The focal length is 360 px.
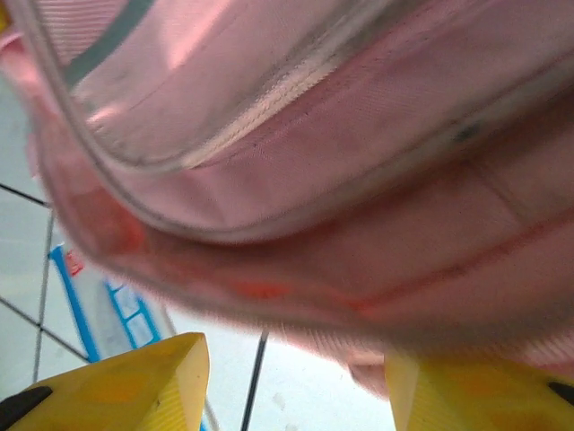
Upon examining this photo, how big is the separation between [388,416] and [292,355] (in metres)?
0.051

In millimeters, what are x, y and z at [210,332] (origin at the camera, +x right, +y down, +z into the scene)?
(-43, 64, 200)

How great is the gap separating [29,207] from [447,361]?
1.061 feet

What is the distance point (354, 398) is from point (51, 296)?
244 millimetres

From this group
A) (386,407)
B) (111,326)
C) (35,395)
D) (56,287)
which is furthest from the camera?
(56,287)

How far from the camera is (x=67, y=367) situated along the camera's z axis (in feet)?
0.882

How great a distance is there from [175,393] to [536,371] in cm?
7.0

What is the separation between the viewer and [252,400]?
189 millimetres

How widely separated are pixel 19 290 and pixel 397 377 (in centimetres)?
33.3

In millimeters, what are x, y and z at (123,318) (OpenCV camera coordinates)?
(-106, 64, 228)

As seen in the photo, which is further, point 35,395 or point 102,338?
point 102,338

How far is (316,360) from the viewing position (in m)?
0.170

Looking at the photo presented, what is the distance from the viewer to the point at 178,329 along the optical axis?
212 millimetres

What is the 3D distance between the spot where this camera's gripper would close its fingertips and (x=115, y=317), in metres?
0.183

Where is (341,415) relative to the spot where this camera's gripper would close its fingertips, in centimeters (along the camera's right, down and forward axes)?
(2.4, 5.8, 7.2)

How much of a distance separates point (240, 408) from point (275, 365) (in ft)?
0.120

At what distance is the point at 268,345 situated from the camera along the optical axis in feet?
0.599

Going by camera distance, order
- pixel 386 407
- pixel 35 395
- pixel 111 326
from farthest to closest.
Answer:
1. pixel 111 326
2. pixel 386 407
3. pixel 35 395

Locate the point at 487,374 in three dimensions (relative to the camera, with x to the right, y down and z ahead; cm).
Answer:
(3.9, 3.0, 6.7)

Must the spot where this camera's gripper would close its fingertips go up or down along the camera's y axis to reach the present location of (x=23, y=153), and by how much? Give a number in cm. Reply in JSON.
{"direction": "up", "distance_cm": 8.8}

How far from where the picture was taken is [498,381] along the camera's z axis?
6.5cm

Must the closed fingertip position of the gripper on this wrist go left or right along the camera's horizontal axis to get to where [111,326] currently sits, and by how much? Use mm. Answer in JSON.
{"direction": "left", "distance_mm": 119}

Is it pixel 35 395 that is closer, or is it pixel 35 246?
pixel 35 395

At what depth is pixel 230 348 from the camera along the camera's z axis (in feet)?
0.637

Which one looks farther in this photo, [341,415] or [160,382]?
[341,415]

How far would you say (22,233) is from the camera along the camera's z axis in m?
0.290

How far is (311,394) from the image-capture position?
0.172 m
